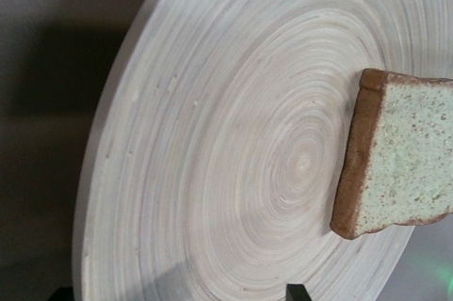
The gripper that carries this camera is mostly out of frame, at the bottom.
required lateral move for the plate seen at (x=213, y=162) ... right
the bread seen at (x=425, y=156) lateral offset from the gripper axis ... 0.164 m to the right
Wrist-cam up/down from the gripper's centerline toward the bread seen at (x=425, y=156) ... up
TCP to the bread seen at (x=425, y=156) along tool axis ... 0.095 m
Fingers up or down in cam image for the plate seen at (x=213, y=162) ... up
remaining TCP advance to the plate seen at (x=213, y=162) ... 0.007 m
